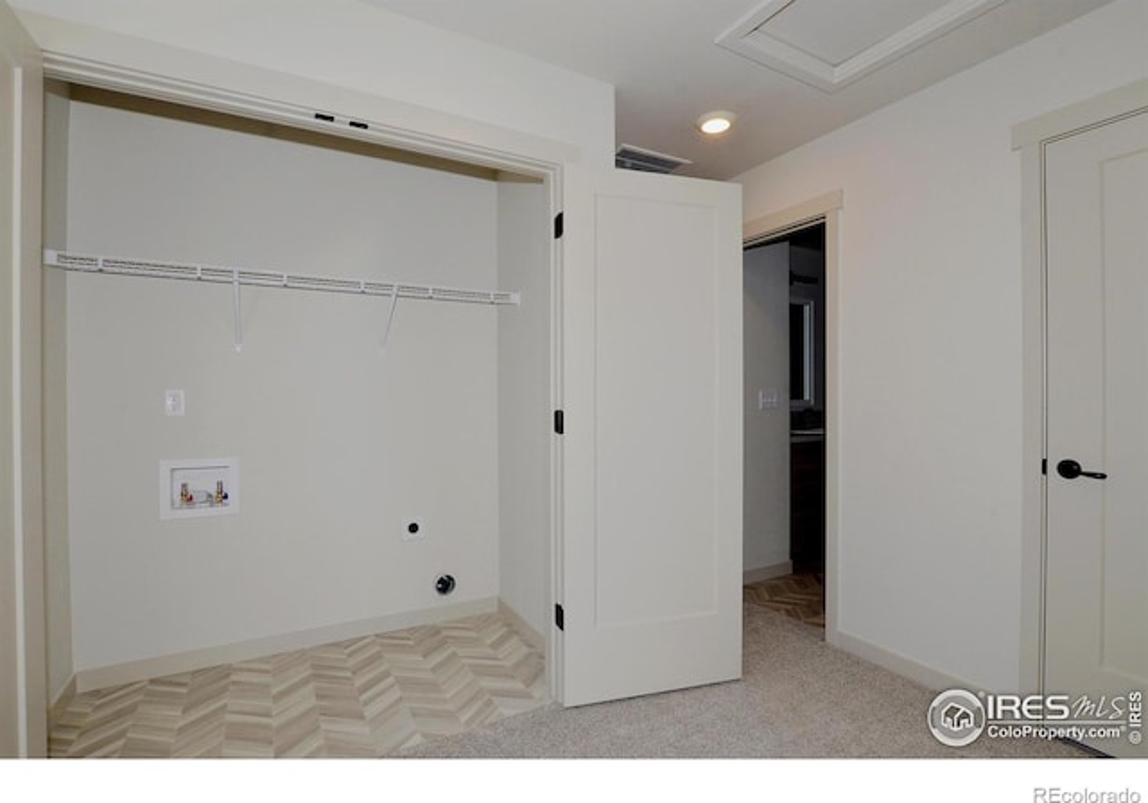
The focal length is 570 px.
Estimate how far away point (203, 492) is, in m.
2.562
